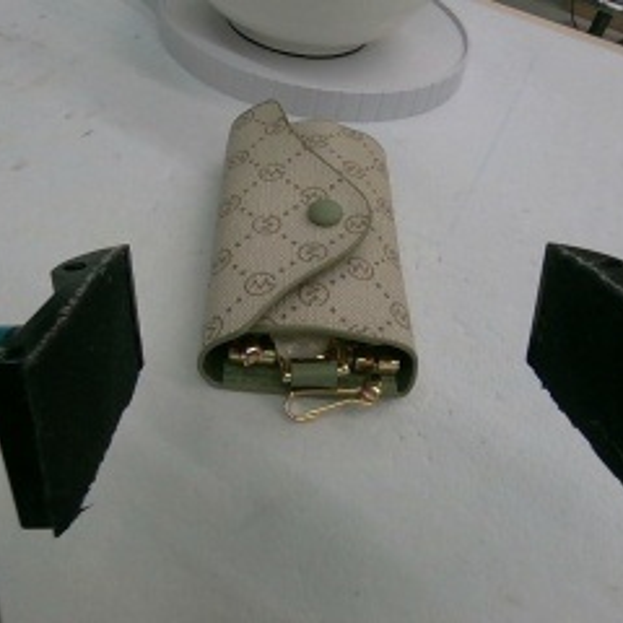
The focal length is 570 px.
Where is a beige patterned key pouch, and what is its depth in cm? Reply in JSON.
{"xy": [307, 330], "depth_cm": 14.8}
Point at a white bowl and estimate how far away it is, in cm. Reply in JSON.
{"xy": [305, 27], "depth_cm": 24.1}
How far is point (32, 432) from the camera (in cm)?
7.1
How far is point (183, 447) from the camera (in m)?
0.146
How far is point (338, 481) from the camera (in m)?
0.146
